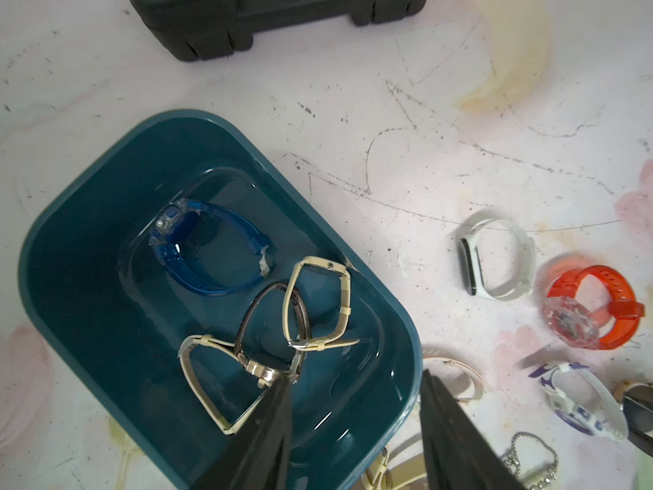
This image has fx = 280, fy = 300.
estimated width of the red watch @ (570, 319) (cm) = 7.6
